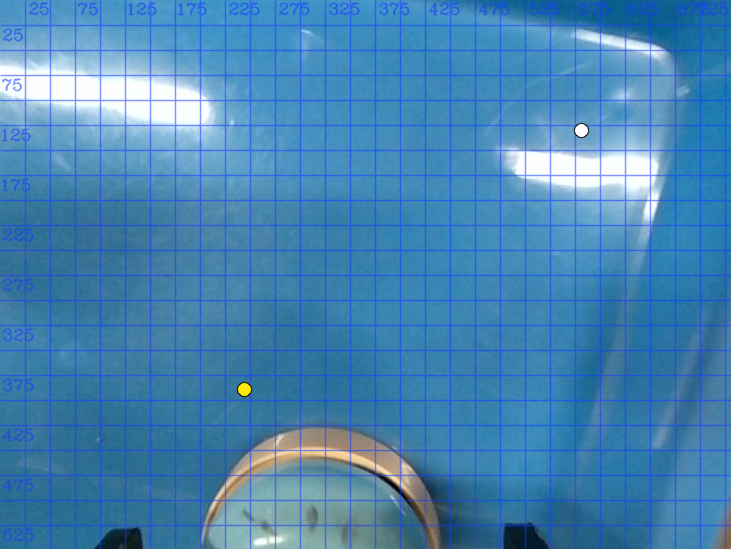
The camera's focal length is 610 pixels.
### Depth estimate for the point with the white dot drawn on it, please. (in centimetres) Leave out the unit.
15.0

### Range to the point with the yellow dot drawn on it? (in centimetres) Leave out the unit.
16.6

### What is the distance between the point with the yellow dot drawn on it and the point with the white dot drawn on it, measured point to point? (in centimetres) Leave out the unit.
10.9

